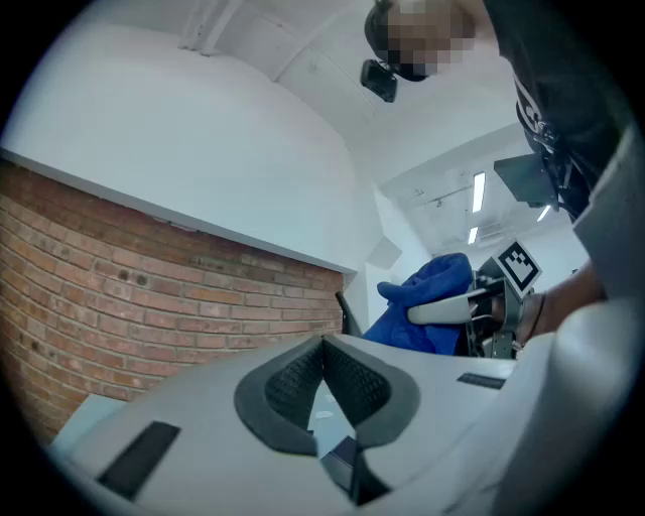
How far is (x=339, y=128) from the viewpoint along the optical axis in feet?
5.427

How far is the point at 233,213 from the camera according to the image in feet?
1.612

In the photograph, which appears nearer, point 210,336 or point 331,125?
point 210,336

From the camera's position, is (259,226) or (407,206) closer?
(259,226)

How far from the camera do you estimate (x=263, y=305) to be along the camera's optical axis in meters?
0.673

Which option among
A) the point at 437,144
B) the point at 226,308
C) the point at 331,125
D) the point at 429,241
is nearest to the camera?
the point at 226,308

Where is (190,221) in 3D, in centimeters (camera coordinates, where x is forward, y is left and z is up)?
(39.1, 42.2, 11.4)

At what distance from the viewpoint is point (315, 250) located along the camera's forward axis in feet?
2.795

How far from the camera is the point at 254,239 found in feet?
1.843

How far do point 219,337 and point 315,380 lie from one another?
1.953 feet

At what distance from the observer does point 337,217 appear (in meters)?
1.153

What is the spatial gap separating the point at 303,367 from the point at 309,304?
88.3cm

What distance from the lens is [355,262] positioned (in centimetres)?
113.6

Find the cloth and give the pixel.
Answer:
(435, 278)

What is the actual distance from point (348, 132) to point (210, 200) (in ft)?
6.863

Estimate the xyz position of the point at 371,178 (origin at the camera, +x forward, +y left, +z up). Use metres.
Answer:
(1.307, -0.457, 0.735)

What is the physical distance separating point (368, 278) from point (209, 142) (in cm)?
125.4

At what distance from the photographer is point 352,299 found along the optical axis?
1.119 meters
